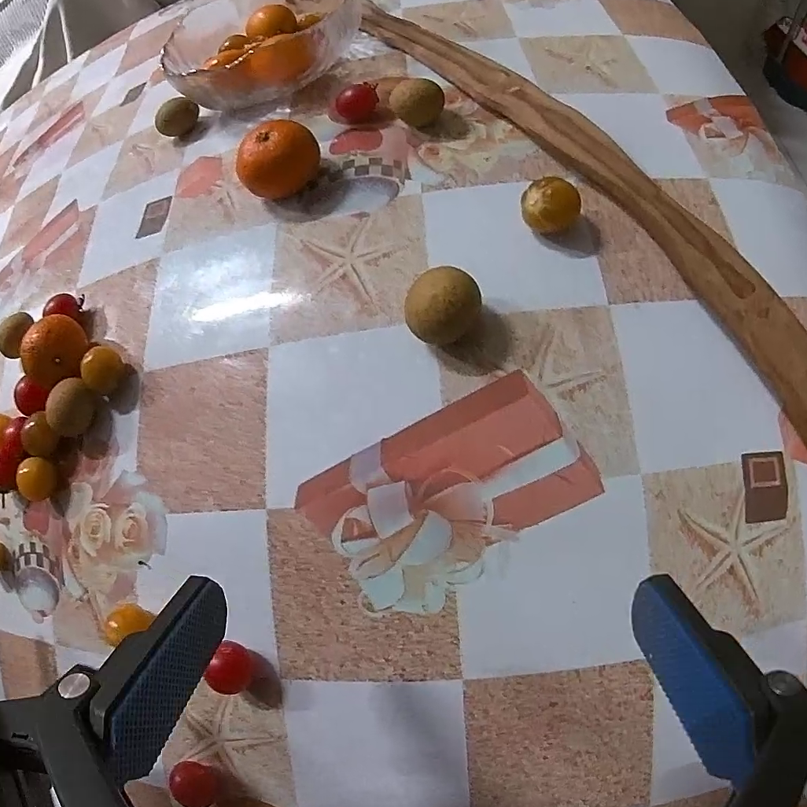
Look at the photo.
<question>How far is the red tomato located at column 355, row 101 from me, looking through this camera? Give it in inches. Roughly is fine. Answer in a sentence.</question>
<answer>In this image, the depth of the red tomato located at column 355, row 101 is roughly 8 in.</answer>
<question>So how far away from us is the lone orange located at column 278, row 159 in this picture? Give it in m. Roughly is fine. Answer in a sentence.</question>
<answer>From the viewpoint of this photo, the lone orange located at column 278, row 159 is 0.17 m away.</answer>
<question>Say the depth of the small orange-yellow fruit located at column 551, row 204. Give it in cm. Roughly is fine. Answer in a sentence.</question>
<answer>The small orange-yellow fruit located at column 551, row 204 sits 16 cm from the camera.</answer>
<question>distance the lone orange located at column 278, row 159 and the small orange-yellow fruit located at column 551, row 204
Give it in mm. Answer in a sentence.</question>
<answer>A string stretched from the lone orange located at column 278, row 159 to the small orange-yellow fruit located at column 551, row 204 would measure 114 mm.</answer>
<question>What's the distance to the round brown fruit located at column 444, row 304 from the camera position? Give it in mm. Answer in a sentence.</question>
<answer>The round brown fruit located at column 444, row 304 lies at roughly 153 mm from the camera.</answer>
